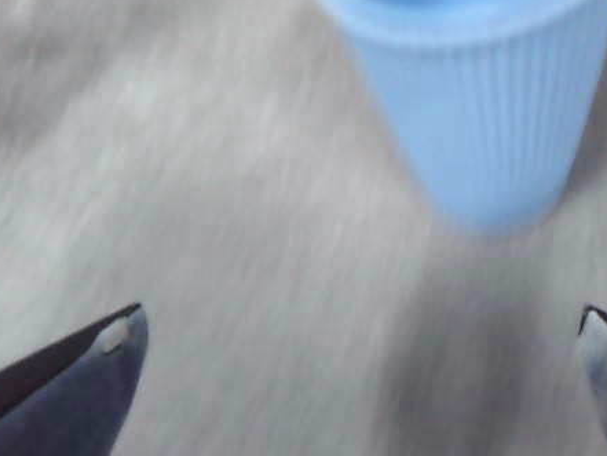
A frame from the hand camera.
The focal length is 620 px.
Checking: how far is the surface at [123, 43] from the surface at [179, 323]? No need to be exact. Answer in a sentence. I get 0.18 m.
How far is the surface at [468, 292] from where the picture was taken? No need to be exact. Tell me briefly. Roughly 0.21 m.
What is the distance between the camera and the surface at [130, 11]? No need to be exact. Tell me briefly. Depth: 0.36 m.
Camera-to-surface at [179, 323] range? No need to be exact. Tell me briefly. Estimated at 0.24 m.
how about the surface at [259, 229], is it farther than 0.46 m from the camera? no
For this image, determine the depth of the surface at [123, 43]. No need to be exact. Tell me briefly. 0.35 m or so.
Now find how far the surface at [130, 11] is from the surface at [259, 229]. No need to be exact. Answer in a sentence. My estimate is 0.18 m.
